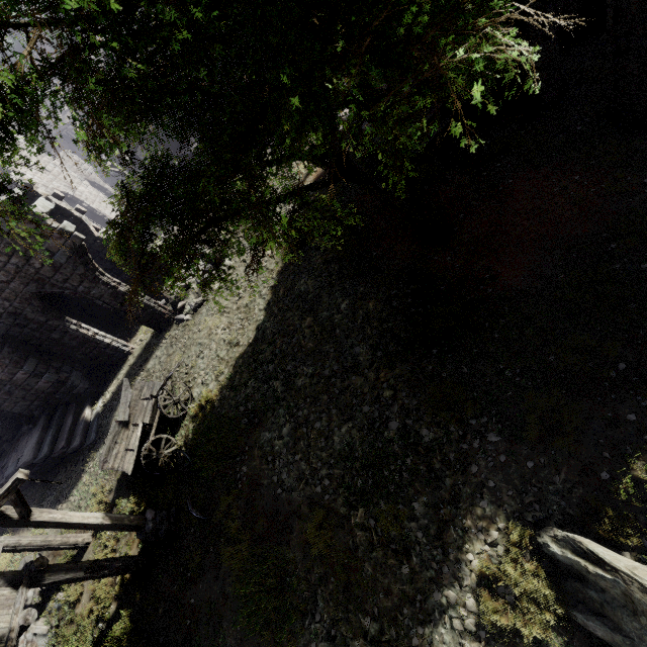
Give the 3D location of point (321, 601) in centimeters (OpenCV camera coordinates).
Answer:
(-3, 550, 641)

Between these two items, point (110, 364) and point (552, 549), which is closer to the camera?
point (552, 549)

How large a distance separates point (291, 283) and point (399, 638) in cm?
941

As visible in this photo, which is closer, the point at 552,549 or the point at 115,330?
the point at 552,549

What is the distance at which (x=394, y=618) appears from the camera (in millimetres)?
5609

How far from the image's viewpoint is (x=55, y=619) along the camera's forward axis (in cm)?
1011

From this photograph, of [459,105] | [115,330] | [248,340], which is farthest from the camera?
[115,330]

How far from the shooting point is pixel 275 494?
807 cm

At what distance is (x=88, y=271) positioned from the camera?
12234 millimetres

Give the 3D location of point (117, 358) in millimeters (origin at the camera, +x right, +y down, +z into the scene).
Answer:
(-9817, 1664, 15438)

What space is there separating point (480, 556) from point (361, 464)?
2644 millimetres

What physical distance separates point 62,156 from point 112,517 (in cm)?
3141

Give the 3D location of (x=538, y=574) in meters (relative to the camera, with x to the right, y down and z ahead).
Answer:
(3.24, 3.79, 4.88)

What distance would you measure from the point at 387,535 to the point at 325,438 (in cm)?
248

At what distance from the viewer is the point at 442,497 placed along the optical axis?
6.05 m

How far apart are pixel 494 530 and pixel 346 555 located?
2.86 meters

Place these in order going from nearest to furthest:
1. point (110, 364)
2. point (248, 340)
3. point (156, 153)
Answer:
point (156, 153) → point (248, 340) → point (110, 364)

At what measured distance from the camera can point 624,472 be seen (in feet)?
16.1

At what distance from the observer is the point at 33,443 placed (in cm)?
1364

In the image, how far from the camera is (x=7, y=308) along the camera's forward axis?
12438mm

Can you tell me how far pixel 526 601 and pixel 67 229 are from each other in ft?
50.2

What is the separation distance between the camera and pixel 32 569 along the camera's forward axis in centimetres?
731
